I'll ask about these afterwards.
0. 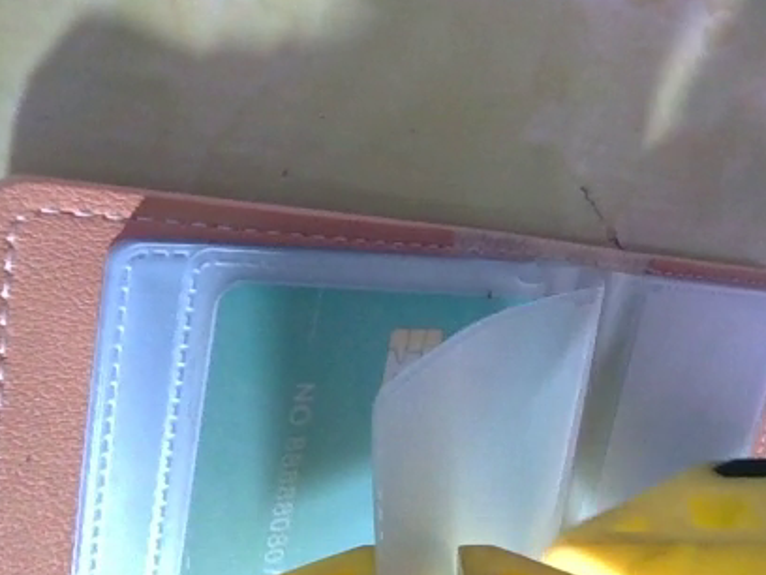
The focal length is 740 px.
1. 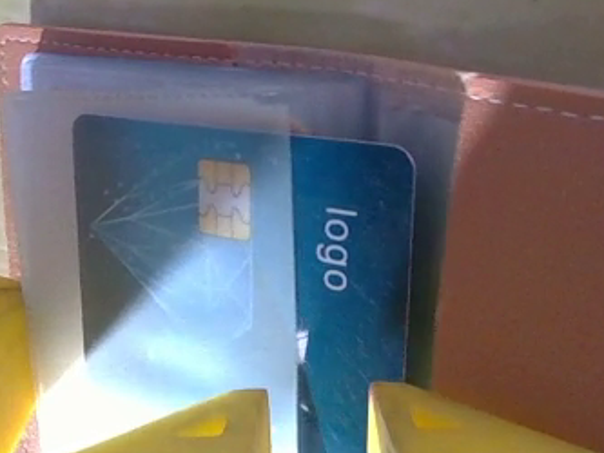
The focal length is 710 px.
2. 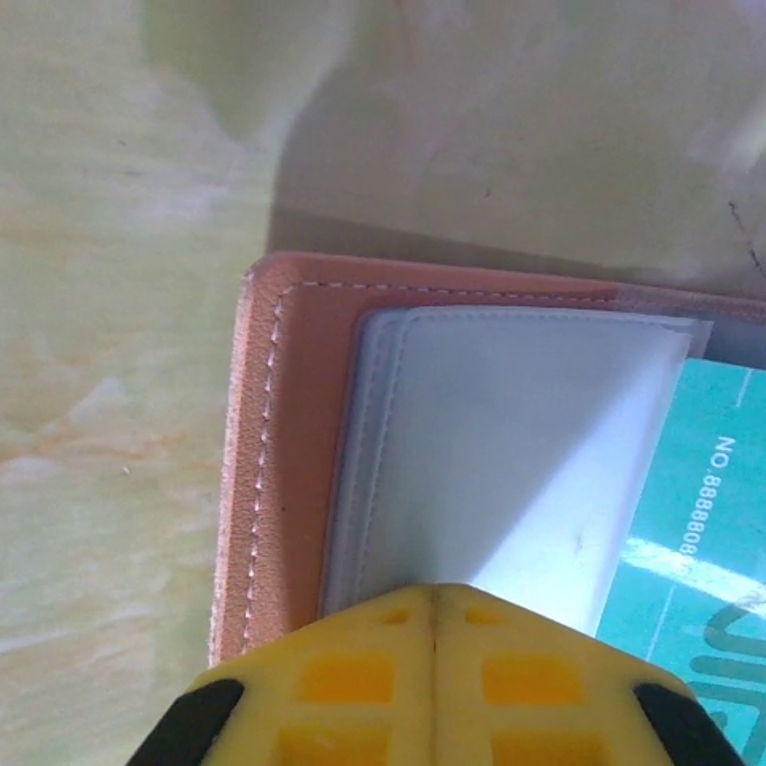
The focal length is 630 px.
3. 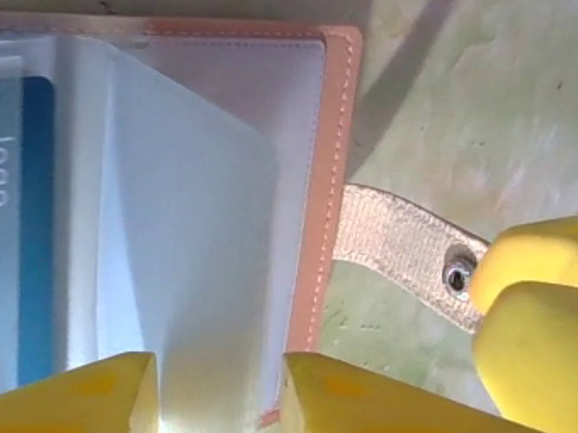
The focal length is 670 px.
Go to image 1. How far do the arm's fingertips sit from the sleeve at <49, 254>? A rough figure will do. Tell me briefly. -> The sleeve at <49, 254> is 0.05 meters away.
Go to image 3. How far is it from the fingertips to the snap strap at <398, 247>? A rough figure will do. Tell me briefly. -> The gap is 0.09 meters.
